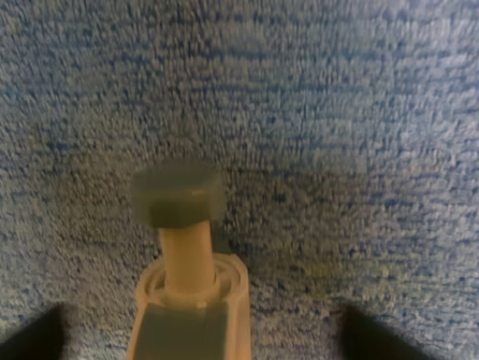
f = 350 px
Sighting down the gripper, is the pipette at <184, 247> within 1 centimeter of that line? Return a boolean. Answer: false
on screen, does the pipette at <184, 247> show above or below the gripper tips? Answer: above
